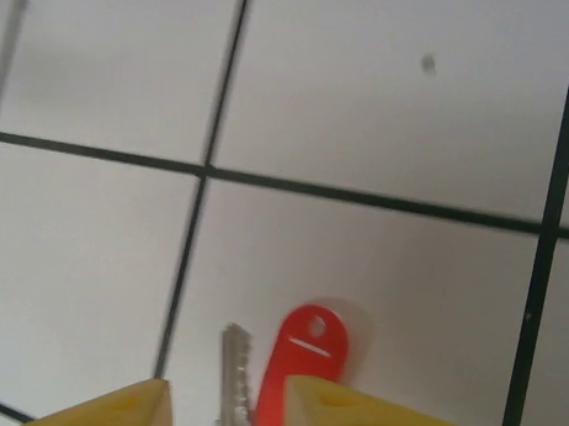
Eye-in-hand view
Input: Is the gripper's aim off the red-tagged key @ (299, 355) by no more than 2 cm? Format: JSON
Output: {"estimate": false}
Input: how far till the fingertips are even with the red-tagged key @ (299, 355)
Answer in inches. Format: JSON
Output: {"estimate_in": 1.6}
